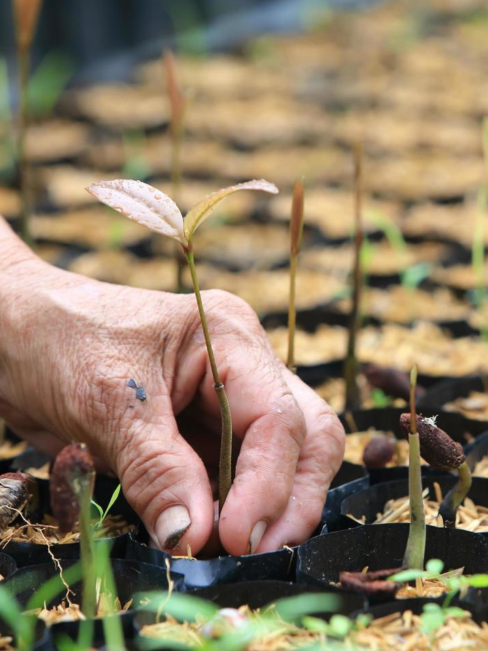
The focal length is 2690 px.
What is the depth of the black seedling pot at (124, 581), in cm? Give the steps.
Edge pixels: (6, 585), (184, 585)
Actual size: about 5.2 cm
Size in pixels = 184 - 6 = 178 px
Distance = focal length * actual size / size in pixels = 2690 * 5.2 / 178 = 78.6 cm
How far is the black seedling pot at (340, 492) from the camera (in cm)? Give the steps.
Edge pixels: (355, 464), (328, 532)
Actual size: about 2.3 cm
Size in pixels = sqrt((355 - 328)^2 + (532 - 464)^2) = 73 px
Distance = focal length * actual size / size in pixels = 2690 * 2.3 / 73 = 84.8 cm
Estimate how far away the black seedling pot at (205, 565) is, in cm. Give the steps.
Edge pixels: (125, 554), (294, 576)
Actual size: about 5.0 cm
Size in pixels = sqrt((294 - 125)^2 + (576 - 554)^2) = 170 px
Distance = focal length * actual size / size in pixels = 2690 * 5.0 / 170 = 79.1 cm
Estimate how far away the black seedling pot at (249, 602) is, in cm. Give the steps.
Edge pixels: (139, 633), (348, 592)
Actual size: about 6.1 cm
Size in pixels = sqrt((348 - 139)^2 + (633 - 592)^2) = 213 px
Distance = focal length * actual size / size in pixels = 2690 * 6.1 / 213 = 77.0 cm
